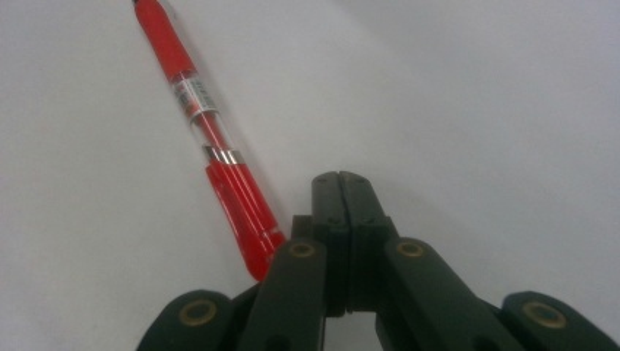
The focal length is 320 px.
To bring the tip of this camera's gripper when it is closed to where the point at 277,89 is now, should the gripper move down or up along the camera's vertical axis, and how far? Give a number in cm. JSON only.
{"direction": "up", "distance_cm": 4.2}

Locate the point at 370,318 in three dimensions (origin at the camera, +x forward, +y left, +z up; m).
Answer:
(0.106, -0.021, -0.048)

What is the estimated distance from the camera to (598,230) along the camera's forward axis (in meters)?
0.12

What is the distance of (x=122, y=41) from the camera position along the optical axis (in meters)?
0.14

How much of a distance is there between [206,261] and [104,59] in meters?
0.10

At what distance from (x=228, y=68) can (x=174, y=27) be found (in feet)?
0.11

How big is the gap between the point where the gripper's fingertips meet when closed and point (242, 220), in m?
0.03

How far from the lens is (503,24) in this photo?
134 millimetres

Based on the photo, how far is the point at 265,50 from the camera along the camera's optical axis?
0.13 metres

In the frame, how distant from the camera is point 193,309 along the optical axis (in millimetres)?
56

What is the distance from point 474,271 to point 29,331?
6.34 inches

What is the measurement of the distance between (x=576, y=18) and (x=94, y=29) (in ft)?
0.68

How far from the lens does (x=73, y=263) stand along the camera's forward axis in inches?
4.65

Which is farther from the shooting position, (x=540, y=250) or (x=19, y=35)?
(x=19, y=35)

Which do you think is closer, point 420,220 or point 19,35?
point 420,220

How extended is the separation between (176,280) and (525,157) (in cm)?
14.0

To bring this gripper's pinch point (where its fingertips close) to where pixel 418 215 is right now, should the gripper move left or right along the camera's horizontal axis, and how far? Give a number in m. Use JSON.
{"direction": "right", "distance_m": 0.032}

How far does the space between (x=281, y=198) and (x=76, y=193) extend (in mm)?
81

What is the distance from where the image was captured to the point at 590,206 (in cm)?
11.7

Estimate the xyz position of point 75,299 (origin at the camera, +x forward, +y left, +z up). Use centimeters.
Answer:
(11.5, 8.6, -4.5)

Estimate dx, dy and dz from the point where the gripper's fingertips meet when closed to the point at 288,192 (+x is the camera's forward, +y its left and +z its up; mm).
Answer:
(9, 17, 0)

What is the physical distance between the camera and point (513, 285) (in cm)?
11.2

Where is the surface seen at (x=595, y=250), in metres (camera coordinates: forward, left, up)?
(0.114, -0.103, -0.027)

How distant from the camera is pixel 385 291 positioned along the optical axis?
70mm
